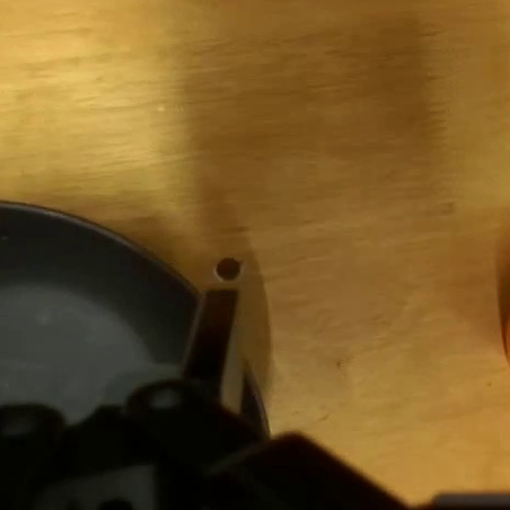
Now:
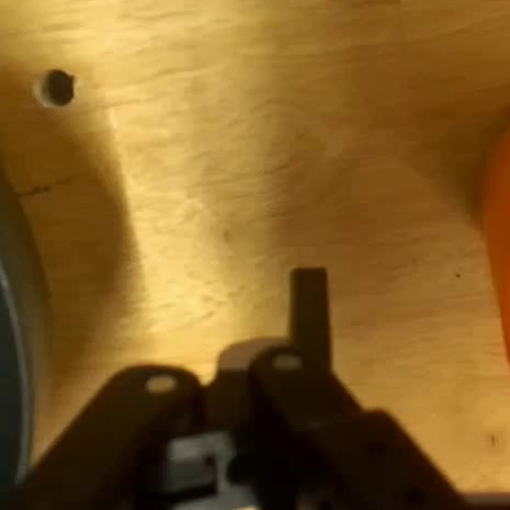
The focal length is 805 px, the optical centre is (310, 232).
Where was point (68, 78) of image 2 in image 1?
[236, 263]
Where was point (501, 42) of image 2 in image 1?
out of view
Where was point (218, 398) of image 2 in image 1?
on the gripper
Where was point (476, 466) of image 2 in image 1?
out of view
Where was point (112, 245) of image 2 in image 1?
[260, 372]
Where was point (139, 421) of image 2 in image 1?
on the gripper
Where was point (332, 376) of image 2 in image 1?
on the gripper
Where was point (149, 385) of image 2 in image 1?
on the gripper
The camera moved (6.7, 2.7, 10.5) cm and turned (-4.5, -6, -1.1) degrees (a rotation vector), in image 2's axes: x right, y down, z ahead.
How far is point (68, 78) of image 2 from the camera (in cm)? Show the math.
In image 1: (236, 263)
Lens distortion: small
With the camera's turn undone = (236, 263) rotated by (4.5, 6, 1.1) degrees = (321, 199)
Parallax in x = 321 − 68 = 253 px
Pixels from centre = 321 − 310 = 11 px
Depth = (focal length × move right − pixels from centre × move ahead) / parallax = (805 × 6.7 − 11 × 10.5) / 253 = (5393.5 − 115.5) / 253 = 5278 / 253 = 20.9 cm
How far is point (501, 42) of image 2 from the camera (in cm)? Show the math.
In image 1: out of view, so can't triangulate
Depth ≈ 20.2 cm
